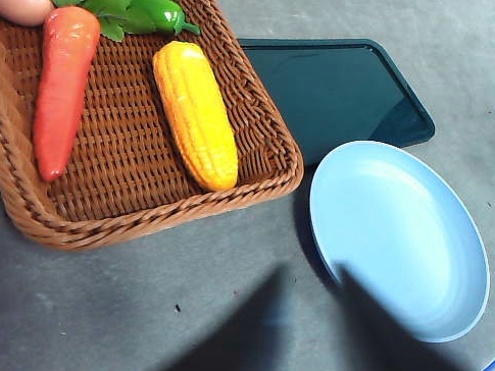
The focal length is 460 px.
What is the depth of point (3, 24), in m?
0.358
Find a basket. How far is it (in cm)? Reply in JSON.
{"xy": [255, 101], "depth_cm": 38.3}
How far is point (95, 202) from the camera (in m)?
0.318
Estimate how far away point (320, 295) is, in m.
0.377
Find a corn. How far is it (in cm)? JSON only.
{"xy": [194, 114], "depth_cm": 34.7}
